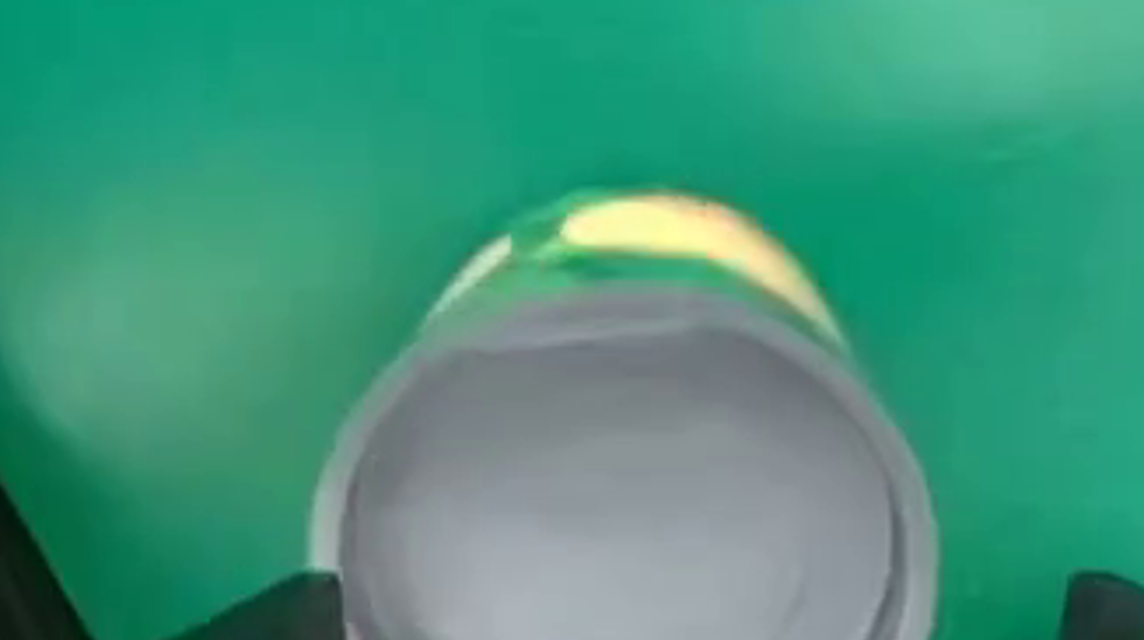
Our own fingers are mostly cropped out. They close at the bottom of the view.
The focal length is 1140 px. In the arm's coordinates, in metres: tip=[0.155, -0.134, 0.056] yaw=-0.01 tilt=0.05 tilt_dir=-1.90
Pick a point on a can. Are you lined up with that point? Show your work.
Can: pixel (631, 561)
Where the gripper would land: (700, 544)
Gap right in the picture: about -0.007 m
Gap up in the picture: about -0.003 m
Picture right, in the arm's axes = (cos(yaw), sin(yaw)) = (cos(-0.01), sin(-0.01)) = (1.000, -0.010)
Picture up, in the arm's axes = (-sin(yaw), cos(yaw)) = (0.010, 1.000)
Move = gap right * picture right + gap up * picture up = -0.007 * (1.000, -0.010) + (-0.003) * (0.010, 1.000) = (-0.007, -0.003) m
New position = tip + move = (0.155, -0.134) + (-0.007, -0.003) = (0.148, -0.137) m
Length of the move = sqrt((-0.007)^2 + (-0.003)^2) = 0.008 m
Lined up (within 0.02 m)? 0.008 < 0.02, so yes
